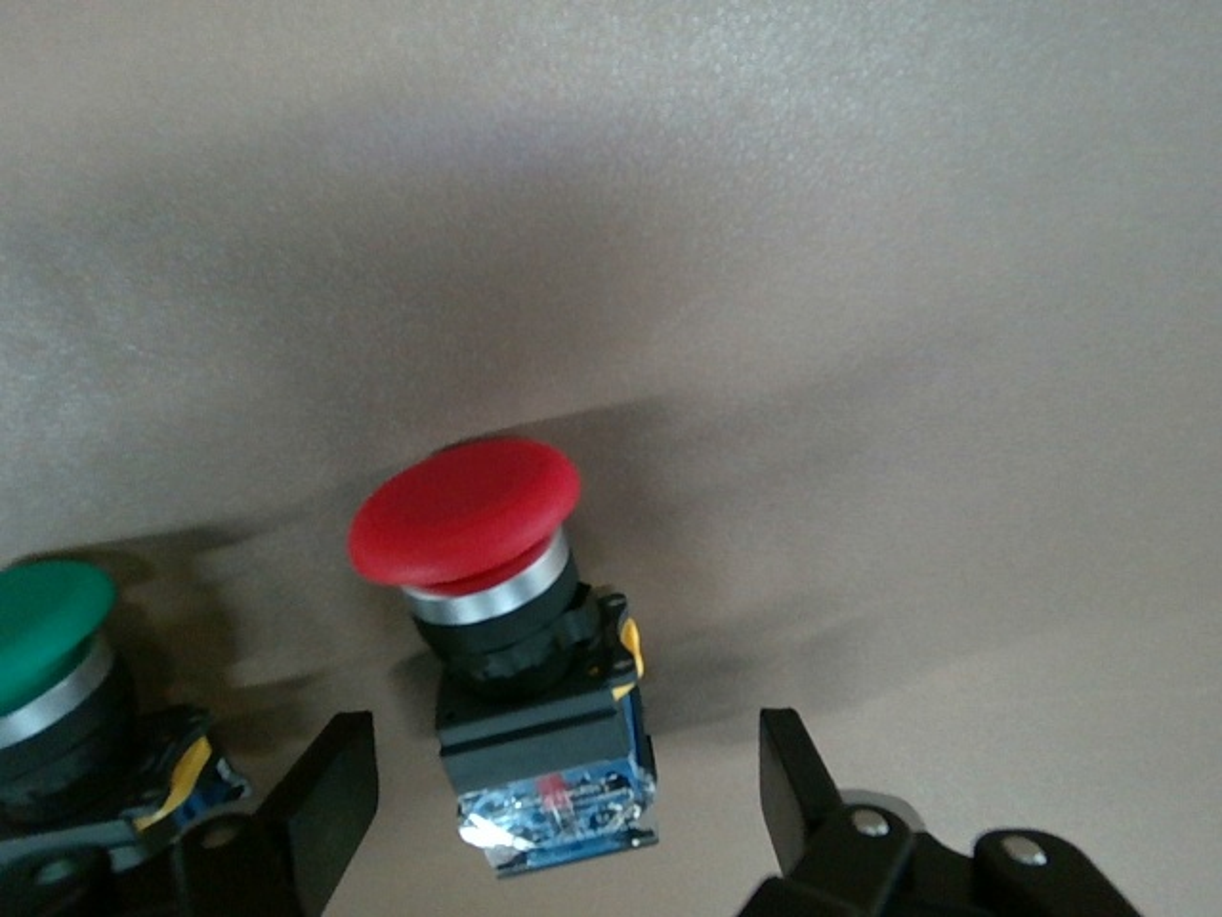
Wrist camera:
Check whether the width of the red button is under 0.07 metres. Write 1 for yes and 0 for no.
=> 1
